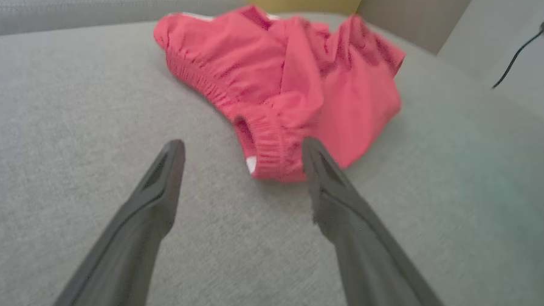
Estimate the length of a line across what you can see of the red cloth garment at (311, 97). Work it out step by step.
Actual span ~ 17.4 cm
Edge pixels: (191, 86), (400, 106)
Span in pixels = sqrt((400 - 191)**2 + (106 - 86)**2) = 210 px
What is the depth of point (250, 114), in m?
0.183
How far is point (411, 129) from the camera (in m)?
0.287
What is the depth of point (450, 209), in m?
0.221
